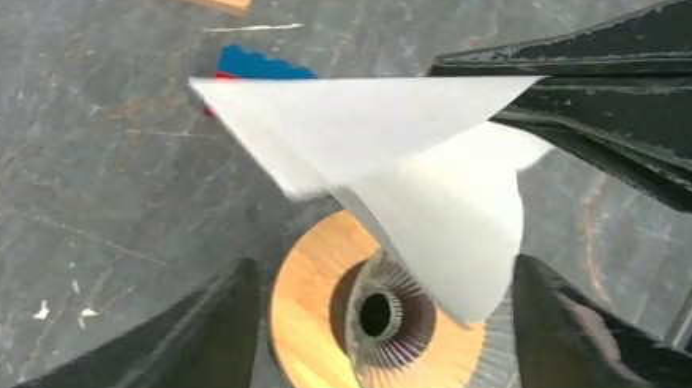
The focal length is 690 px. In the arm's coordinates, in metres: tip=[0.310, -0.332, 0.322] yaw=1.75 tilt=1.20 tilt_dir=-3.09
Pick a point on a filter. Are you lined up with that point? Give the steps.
Filter: at (392, 147)
Spot straight below the gripper: (244, 352)
Error right in the picture ≈ -0.003 m
Error up in the picture ≈ 0.022 m
Picture right, in the arm's axes = (cos(yaw), sin(yaw)) = (cos(1.75), sin(1.75)) = (-0.178, 0.984)
Picture up, in the arm's axes = (-sin(yaw), cos(yaw)) = (-0.984, -0.178)
Move = error right × picture right + error up × picture up = -0.003 × (-0.178, 0.984) + 0.022 × (-0.984, -0.178) = (-0.021, -0.007) m
Target = tip + move = (0.310, -0.332) + (-0.021, -0.007) = (0.289, -0.339) m
Length of the move = √((-0.021)² + (-0.007)²) = 0.022 m
Lined up (within 0.02 m)? 0.022 ≥ 0.02, so no
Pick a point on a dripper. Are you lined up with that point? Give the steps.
Dripper: at (403, 352)
Spot straight below the gripper: (244, 352)
Error right in the picture ≈ 0.076 m
Error up in the picture ≈ -0.005 m
Picture right, in the arm's axes = (cos(yaw), sin(yaw)) = (cos(1.75), sin(1.75)) = (-0.178, 0.984)
Picture up, in the arm's axes = (-sin(yaw), cos(yaw)) = (-0.984, -0.178)
Move = error right × picture right + error up × picture up = 0.076 × (-0.178, 0.984) + (-0.005) × (-0.984, -0.178) = (-0.009, 0.076) m
Target = tip + move = (0.310, -0.332) + (-0.009, 0.076) = (0.301, -0.256) m
Length of the move = √((-0.009)² + 0.076²) = 0.077 m
Lined up (within 0.02 m)? 0.077 ≥ 0.02, so no
